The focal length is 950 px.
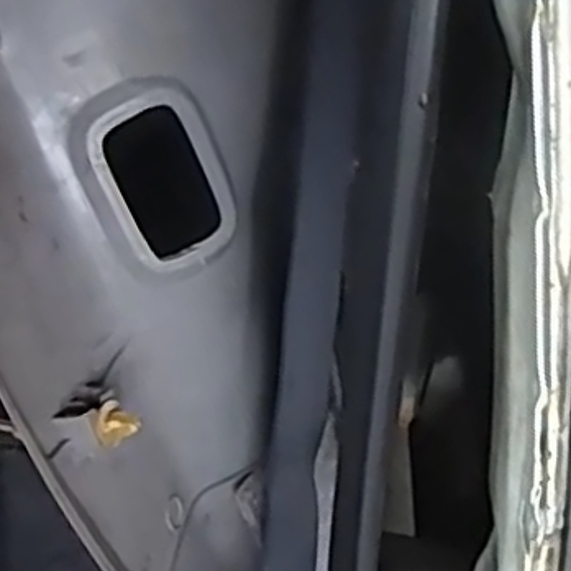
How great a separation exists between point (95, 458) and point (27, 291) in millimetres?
72

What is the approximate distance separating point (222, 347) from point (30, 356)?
0.10 meters

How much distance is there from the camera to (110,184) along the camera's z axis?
1.237 feet

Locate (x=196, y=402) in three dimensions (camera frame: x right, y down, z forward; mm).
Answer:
(-41, 53, 427)

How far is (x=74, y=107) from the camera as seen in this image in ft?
1.22

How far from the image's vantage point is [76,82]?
14.57 inches

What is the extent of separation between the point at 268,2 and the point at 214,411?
0.17 m

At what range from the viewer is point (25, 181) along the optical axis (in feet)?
1.20

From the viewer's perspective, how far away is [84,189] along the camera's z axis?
1.238 ft

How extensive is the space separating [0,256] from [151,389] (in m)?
0.10

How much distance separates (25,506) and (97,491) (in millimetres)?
394

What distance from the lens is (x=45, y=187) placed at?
369 mm

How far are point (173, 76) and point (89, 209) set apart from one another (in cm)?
6.1

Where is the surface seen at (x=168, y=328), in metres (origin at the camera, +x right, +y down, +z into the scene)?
(-0.051, 0.019, 0.407)

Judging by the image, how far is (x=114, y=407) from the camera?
1.176ft

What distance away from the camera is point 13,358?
13.61 inches

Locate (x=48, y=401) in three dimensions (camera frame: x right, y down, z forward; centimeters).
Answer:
(-9.1, 4.4, 35.6)

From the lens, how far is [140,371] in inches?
15.98
